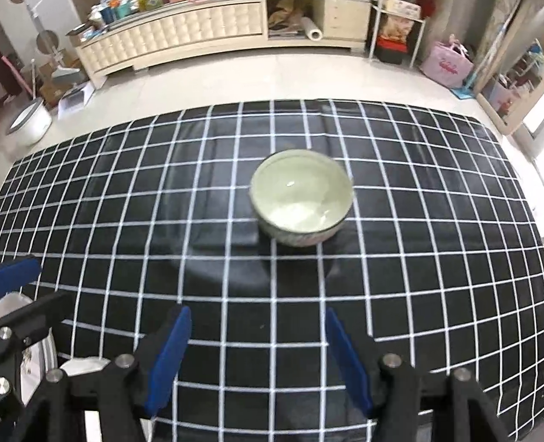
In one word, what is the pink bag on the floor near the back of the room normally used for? Carrying
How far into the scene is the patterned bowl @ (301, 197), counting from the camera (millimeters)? 310
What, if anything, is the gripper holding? The gripper is not holding anything.
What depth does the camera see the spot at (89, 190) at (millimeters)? 344
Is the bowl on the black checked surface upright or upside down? The bowl is upright.
